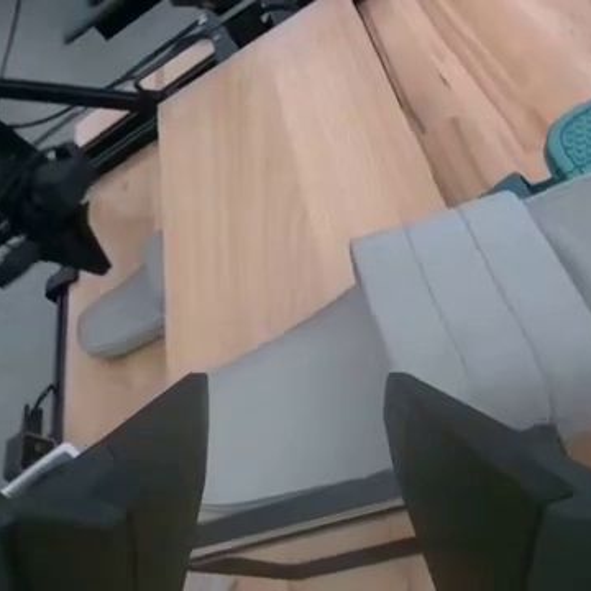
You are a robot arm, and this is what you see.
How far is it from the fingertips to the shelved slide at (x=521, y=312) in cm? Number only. 11.5
